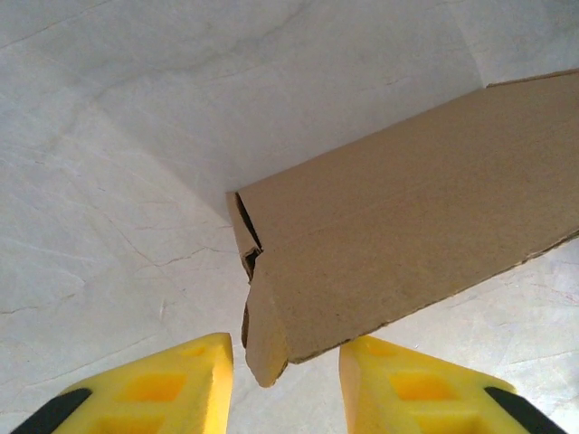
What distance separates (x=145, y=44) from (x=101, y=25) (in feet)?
0.087

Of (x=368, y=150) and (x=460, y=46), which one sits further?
(x=460, y=46)

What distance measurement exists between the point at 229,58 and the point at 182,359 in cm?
20.2

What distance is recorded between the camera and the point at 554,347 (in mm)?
305

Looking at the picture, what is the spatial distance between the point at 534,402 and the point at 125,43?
16.90 inches

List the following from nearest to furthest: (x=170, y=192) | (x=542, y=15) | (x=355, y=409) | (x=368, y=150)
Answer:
(x=355, y=409)
(x=368, y=150)
(x=170, y=192)
(x=542, y=15)

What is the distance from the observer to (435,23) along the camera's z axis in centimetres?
24.6

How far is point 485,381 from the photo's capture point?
2.50 inches

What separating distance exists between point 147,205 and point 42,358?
4.96 inches

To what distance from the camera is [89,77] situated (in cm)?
21.7

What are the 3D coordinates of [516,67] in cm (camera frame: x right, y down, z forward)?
(17.2, -11.2, 26.0)

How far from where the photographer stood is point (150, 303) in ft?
0.799

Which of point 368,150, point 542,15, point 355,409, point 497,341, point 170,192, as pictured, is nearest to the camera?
point 355,409

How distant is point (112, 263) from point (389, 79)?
227 mm

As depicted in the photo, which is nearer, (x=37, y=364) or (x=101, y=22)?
(x=101, y=22)

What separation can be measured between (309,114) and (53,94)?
0.161m

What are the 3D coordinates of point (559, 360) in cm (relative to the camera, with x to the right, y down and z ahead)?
(24.1, 12.5, 30.8)

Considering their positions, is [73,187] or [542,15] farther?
[542,15]

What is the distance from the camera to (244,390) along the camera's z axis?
0.265 m

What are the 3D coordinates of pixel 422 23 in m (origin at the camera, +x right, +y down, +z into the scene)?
(0.096, -0.135, 0.244)

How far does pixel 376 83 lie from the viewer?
0.806 feet

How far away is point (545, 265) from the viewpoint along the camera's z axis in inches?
11.45

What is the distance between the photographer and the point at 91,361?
243 millimetres
